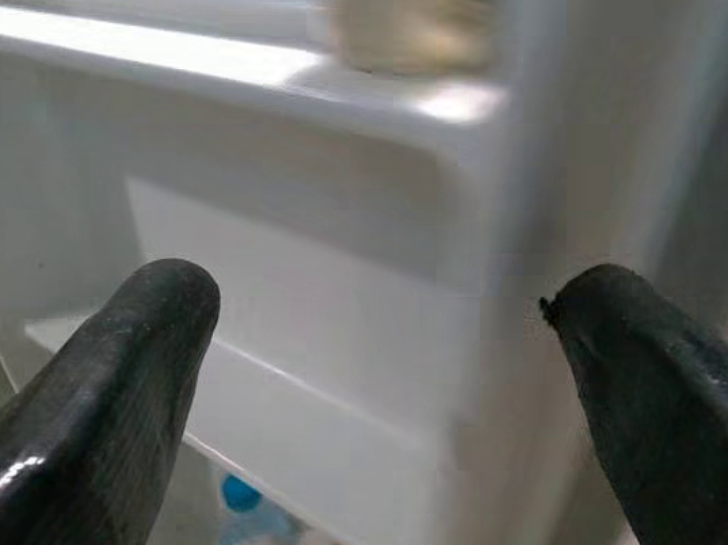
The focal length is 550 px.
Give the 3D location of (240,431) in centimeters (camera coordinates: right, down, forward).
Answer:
(-7.2, 9.2, 31.1)

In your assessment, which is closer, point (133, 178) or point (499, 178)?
point (499, 178)

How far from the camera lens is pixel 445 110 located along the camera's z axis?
13.1 centimetres

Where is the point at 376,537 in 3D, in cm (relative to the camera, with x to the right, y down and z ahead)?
(0.5, 12.7, 25.9)

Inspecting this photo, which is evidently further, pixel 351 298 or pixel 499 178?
pixel 351 298

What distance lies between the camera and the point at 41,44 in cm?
21.5

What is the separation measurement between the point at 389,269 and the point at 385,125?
118mm

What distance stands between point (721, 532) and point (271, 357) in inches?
11.57

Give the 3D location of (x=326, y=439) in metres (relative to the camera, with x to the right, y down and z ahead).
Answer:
(-0.022, 0.094, 0.303)

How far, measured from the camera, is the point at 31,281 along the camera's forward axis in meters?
0.40

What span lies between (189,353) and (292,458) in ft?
0.75

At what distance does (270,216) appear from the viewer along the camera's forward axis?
10.88 inches

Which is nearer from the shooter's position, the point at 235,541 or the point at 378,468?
the point at 378,468

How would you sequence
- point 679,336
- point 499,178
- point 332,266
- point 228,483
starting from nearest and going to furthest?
point 679,336
point 499,178
point 332,266
point 228,483

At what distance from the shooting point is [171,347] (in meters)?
0.08

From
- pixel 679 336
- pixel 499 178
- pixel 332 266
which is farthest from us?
pixel 332 266

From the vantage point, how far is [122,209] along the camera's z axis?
1.177ft

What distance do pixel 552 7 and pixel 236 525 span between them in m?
0.42

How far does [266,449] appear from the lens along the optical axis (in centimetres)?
30.1

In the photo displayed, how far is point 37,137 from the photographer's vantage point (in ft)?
1.21

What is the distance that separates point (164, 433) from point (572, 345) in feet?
0.22

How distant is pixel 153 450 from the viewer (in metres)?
0.07

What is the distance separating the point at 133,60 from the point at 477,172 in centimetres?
13.5
